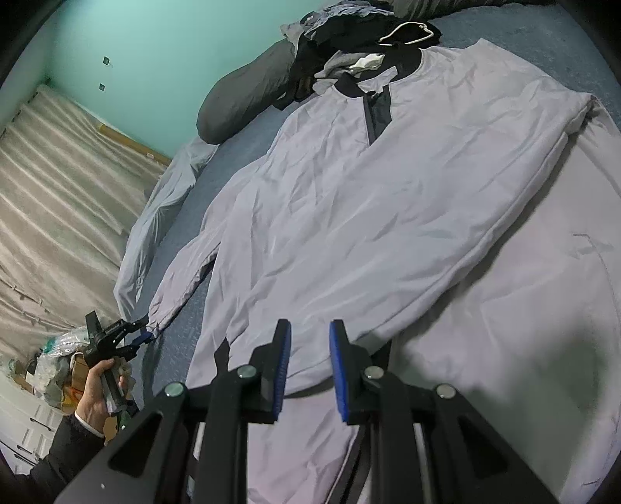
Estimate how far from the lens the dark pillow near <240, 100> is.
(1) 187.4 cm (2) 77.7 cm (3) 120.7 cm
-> (2) 77.7 cm
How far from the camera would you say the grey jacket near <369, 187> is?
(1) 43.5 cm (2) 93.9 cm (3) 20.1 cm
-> (3) 20.1 cm
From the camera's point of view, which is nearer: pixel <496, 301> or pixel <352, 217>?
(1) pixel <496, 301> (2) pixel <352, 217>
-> (1) pixel <496, 301>
